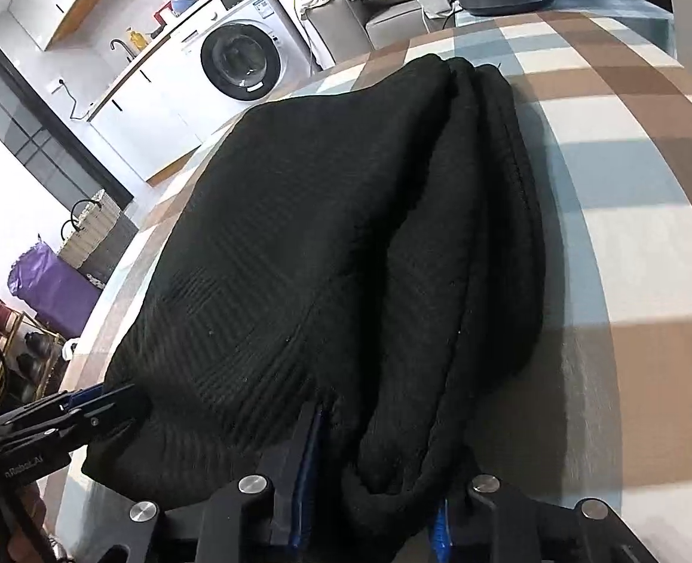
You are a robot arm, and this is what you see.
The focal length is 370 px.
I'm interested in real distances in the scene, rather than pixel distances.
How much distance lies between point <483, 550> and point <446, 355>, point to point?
2.1 inches
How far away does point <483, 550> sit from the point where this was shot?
2.1 inches
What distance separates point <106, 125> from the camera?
90.1 inches
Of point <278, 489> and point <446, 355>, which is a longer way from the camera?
point <446, 355>
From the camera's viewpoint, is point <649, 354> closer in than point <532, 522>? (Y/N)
N
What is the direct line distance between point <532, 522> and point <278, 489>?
2.2 inches
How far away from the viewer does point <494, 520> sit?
2.3 inches
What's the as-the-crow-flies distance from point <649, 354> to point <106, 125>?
128.5 inches
